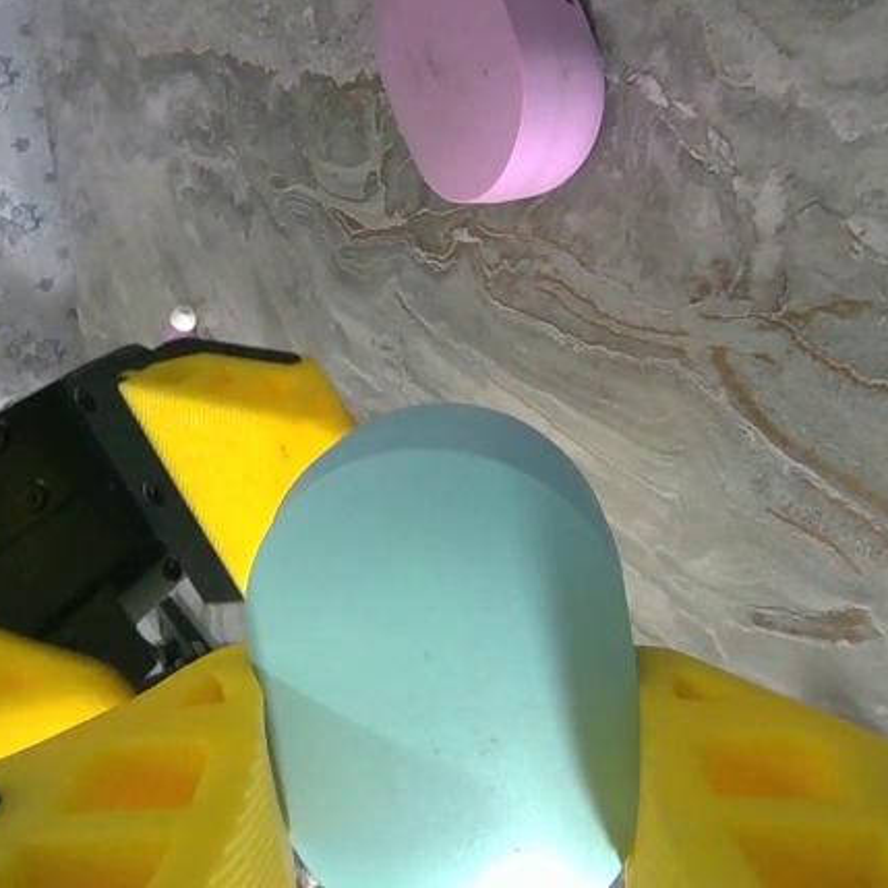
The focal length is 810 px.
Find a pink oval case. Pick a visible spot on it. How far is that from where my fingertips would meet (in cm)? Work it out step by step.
Where the fingertips would meet: at (452, 698), depth ≈ 9.3 cm
Pink oval case: at (489, 58), depth ≈ 14.1 cm
Ahead = object depth - fingertip depth = 14.1 - 9.3 = 4.8 cm
Right of the fingertips ≈ 0.7 cm
Down from the fingertips ≈ -9.4 cm
Distance = √(ahead² + right² + down²) = √(4.8² + 0.7² + (-9.4)²) = 10.6 cm
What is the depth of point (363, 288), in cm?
24.9
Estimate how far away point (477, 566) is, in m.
0.078
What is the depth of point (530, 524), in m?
0.077
